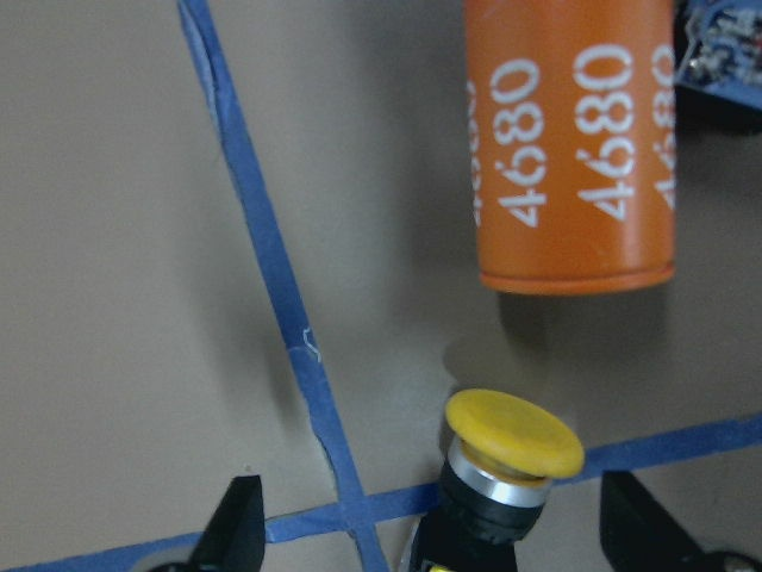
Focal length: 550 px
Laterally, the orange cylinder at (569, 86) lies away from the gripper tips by 24 millimeters to the right.
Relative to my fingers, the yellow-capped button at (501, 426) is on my right.
